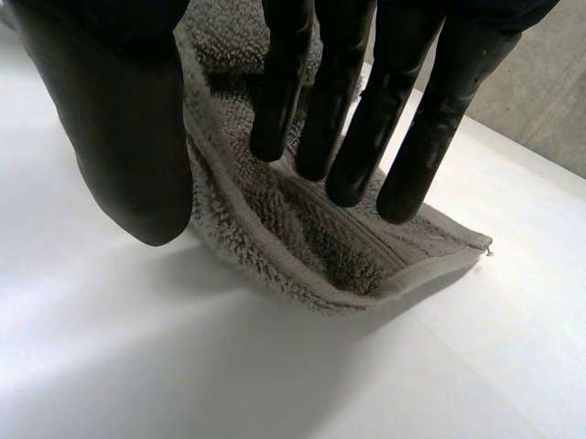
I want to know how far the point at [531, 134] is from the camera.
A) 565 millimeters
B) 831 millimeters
A)
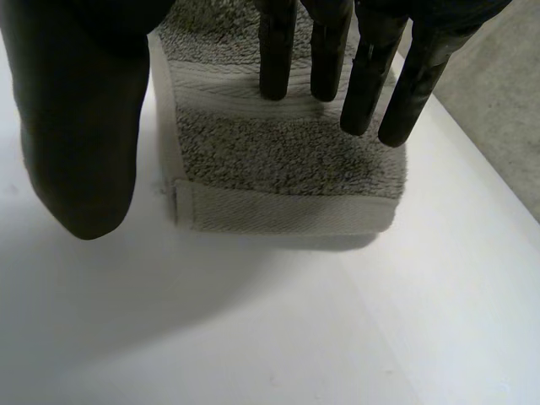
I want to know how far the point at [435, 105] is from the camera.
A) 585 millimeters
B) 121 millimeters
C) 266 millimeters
A)
